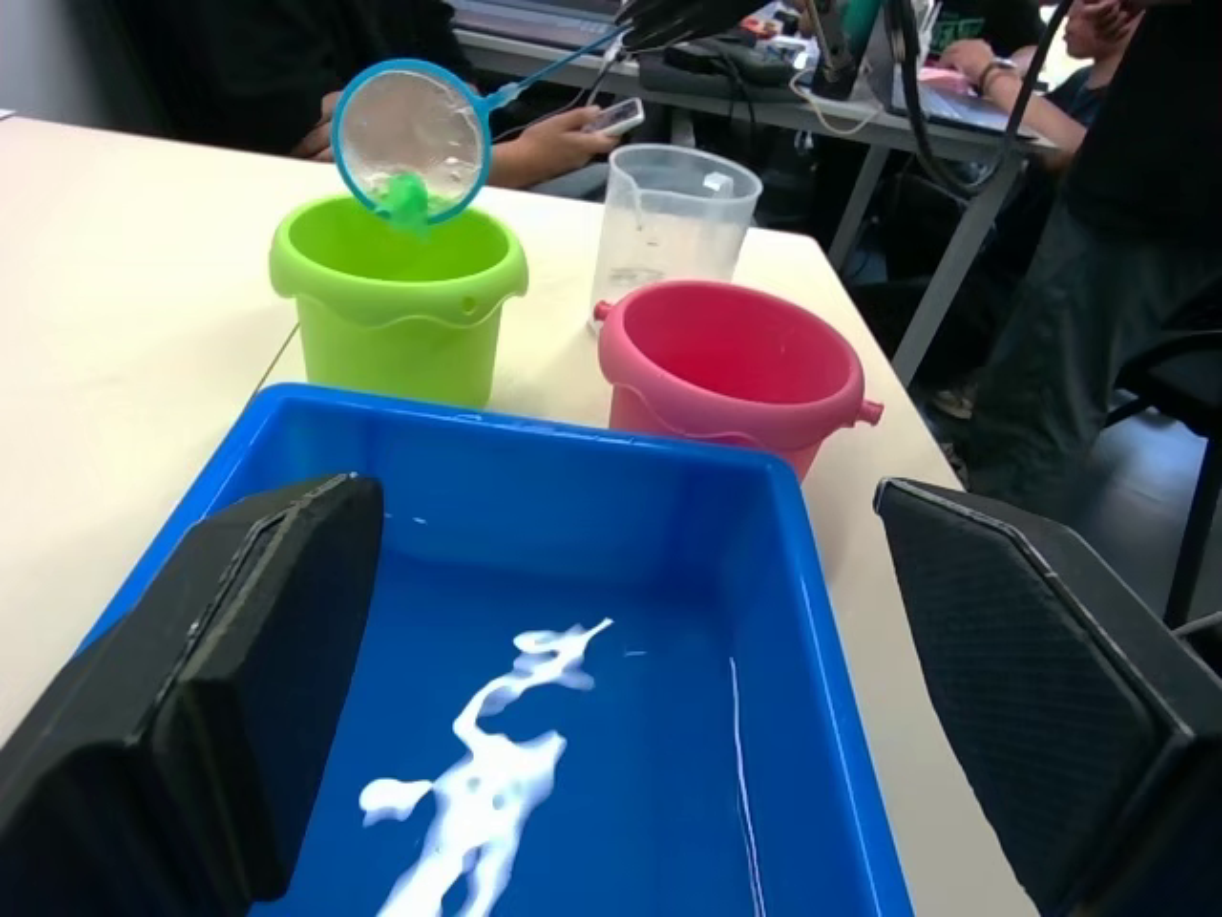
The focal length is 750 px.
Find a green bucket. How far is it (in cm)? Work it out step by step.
Position in the image: (396, 306)
Endpoints: (272, 278), (499, 312)
Size in pixels = sqrt((499 - 272)**2 + (312 - 278)**2) = 230 px
True size ~ 9.2 cm
Depth = focal length * true size / size in pixels = 750 * 9.2 / 230 = 30.0 cm
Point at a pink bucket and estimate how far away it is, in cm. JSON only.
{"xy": [707, 362], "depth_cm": 37.2}
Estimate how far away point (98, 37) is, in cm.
80.2
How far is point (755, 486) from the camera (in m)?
0.259
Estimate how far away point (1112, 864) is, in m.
0.060
